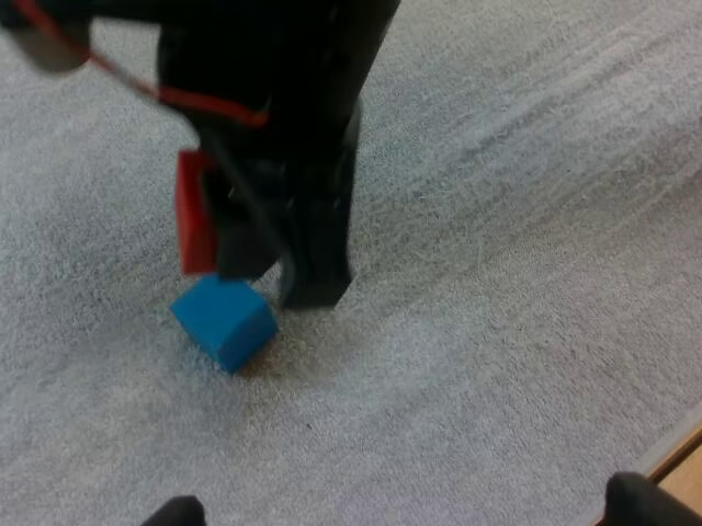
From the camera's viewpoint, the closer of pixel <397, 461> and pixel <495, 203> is pixel <397, 461>.
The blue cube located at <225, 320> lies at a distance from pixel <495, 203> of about 15.0cm.
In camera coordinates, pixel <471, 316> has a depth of 31.1cm.
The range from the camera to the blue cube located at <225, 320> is 28.4cm.
